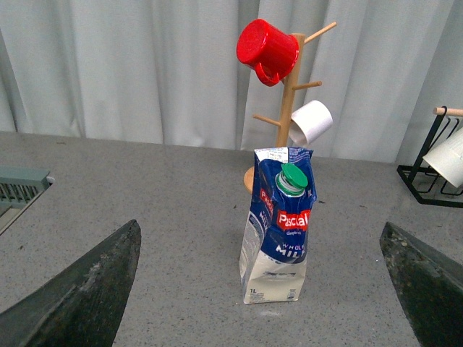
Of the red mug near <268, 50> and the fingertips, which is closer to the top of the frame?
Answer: The red mug near <268, 50> is closer to the top edge than the fingertips.
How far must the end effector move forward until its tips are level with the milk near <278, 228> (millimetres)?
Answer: 147 mm or so.
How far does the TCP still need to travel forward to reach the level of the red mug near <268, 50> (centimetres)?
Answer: That'd be 36.3 cm.
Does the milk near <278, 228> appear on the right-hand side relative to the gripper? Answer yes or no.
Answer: Yes.
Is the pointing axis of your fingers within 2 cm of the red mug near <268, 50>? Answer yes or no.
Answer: No.
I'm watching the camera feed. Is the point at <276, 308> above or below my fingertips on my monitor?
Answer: In the camera image, the point at <276, 308> is below the fingertips.
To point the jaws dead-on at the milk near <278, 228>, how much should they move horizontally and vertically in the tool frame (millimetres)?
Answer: It's 38 mm right and 121 mm down in the gripper's frame.
